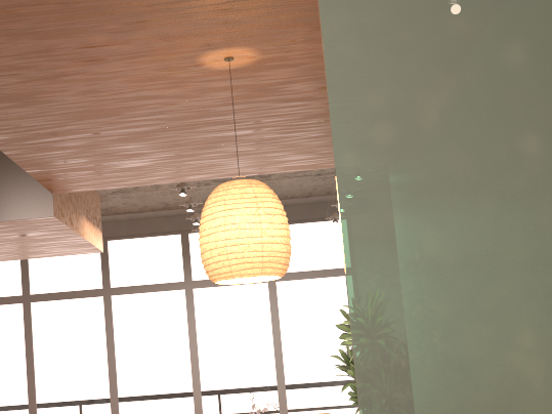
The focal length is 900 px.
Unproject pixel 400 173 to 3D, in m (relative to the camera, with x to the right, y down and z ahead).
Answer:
(0.18, -0.05, 1.37)

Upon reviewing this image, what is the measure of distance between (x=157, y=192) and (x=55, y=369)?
2683 mm

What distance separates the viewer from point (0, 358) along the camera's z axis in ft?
35.6

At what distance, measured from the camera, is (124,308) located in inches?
432

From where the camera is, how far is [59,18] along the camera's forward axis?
355 centimetres

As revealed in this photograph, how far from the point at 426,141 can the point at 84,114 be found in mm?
3694

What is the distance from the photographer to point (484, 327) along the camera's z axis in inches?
52.3

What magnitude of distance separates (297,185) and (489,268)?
915cm

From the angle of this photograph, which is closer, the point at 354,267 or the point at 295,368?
the point at 354,267

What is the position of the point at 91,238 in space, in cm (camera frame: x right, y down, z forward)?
(-170, 29, 824)

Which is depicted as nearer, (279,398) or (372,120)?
(372,120)

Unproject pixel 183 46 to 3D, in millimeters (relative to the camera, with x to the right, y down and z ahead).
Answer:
(-407, -704, 4004)

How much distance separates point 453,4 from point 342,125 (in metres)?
0.25

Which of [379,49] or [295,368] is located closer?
[379,49]

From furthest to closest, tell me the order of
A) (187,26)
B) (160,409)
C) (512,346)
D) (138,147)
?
(160,409) → (138,147) → (187,26) → (512,346)

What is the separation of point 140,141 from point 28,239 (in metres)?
2.56

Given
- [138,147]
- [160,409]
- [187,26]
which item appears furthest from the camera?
[160,409]

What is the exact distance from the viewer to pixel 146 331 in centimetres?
1094

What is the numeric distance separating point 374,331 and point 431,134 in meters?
0.30

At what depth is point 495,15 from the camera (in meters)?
1.41

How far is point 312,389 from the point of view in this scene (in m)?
10.8

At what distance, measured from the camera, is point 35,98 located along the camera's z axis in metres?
4.48

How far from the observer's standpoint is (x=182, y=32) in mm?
3839
